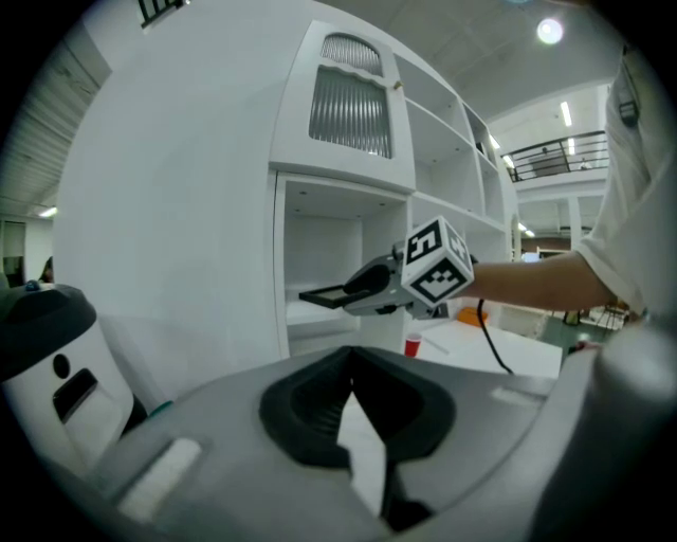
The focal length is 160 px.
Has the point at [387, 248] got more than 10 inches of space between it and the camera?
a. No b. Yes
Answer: b
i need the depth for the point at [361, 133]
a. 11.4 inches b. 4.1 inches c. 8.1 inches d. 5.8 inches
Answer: a
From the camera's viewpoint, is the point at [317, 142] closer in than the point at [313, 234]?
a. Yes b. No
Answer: a
